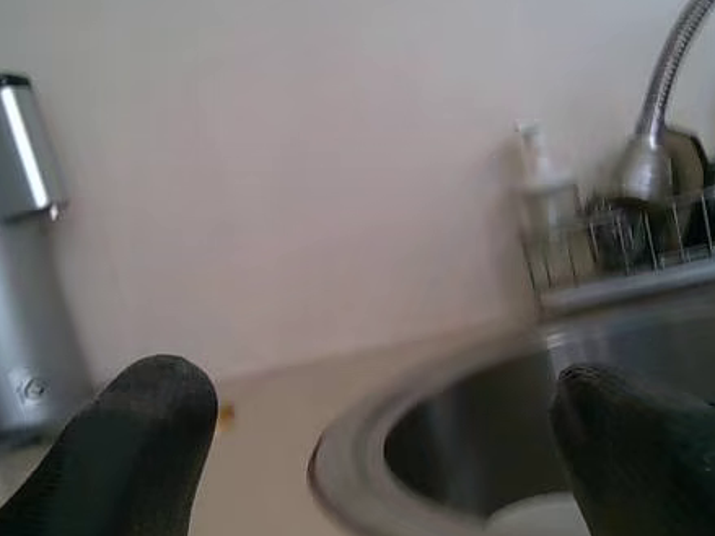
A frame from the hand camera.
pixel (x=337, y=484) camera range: 38.0 cm.
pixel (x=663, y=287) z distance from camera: 58.8 cm.
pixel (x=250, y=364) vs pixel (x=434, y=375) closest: Pixel (x=434, y=375).
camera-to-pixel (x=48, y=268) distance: 78.4 cm.
